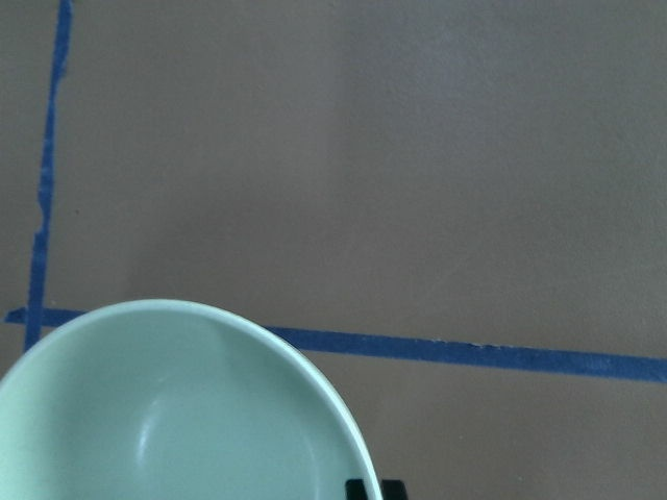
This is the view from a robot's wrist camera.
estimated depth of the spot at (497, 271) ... 21.6 centimetres.
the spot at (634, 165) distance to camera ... 20.8 centimetres.
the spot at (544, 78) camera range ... 21.8 centimetres.
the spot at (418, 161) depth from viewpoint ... 22.6 centimetres.
